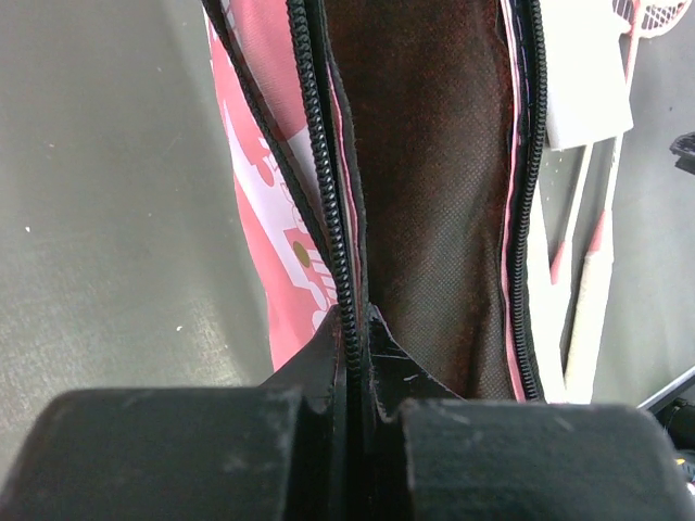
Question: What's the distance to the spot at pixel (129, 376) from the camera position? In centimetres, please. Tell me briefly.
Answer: Roughly 27.9 centimetres from the viewpoint.

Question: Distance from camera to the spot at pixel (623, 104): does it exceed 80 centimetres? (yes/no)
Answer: No

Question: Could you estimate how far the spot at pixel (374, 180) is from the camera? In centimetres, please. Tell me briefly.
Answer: Estimated at 18.1 centimetres.

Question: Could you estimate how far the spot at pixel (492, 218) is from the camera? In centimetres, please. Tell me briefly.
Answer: Roughly 17.8 centimetres from the viewpoint.

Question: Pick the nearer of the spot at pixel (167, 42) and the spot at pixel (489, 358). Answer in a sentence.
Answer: The spot at pixel (489, 358) is nearer.

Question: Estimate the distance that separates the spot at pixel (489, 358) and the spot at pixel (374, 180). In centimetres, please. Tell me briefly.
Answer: Approximately 9.0 centimetres.

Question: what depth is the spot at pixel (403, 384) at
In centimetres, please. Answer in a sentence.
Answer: That's 8.1 centimetres.

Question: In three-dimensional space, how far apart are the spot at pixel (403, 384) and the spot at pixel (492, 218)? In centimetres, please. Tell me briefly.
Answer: About 11.6 centimetres apart.

